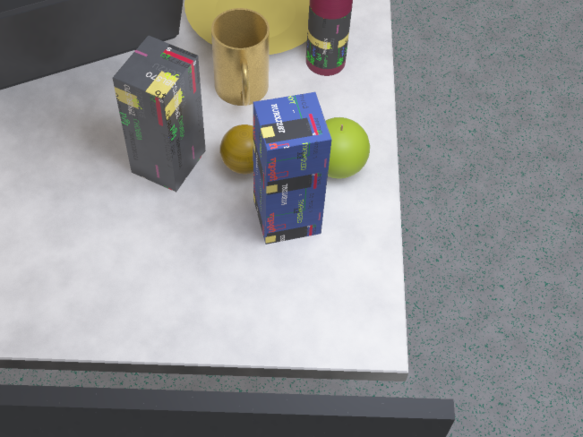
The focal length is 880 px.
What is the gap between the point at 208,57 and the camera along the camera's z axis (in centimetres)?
132.1

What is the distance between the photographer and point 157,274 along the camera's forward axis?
1116 mm

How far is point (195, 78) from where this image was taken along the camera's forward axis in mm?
1088

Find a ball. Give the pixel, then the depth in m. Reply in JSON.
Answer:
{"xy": [238, 149], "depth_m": 1.155}

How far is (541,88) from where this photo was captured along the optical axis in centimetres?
232.7

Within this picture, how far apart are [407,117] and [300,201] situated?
1.234 m

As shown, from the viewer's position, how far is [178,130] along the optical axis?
1.105 m

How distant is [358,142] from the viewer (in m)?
1.155

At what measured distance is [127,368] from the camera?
3.489 ft

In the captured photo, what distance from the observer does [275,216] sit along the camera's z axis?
1.094 m

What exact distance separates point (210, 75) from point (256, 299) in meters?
0.379

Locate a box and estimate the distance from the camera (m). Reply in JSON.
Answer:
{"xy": [161, 112], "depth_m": 1.050}

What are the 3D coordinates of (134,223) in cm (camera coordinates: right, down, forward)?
(-20.5, 0.6, 115.7)

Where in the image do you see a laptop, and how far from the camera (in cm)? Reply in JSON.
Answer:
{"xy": [64, 19], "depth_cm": 114.7}

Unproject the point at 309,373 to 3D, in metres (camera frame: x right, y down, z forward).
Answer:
(0.022, 0.188, 1.064)

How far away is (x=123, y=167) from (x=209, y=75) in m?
0.202
